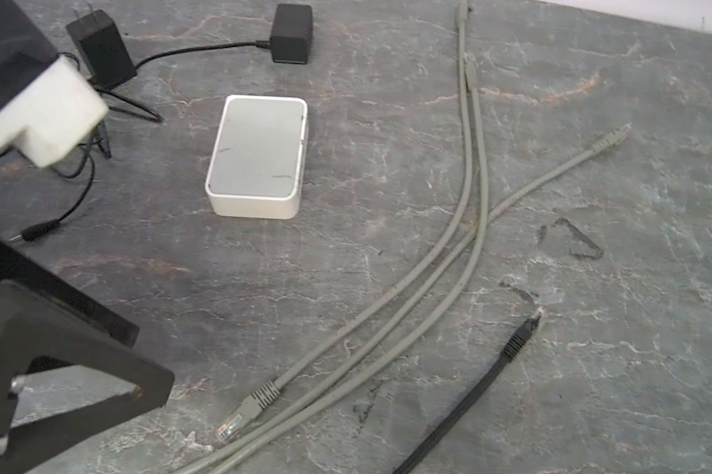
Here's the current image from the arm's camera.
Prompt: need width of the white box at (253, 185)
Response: 7.2 centimetres

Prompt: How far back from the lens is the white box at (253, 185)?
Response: 32.6 centimetres

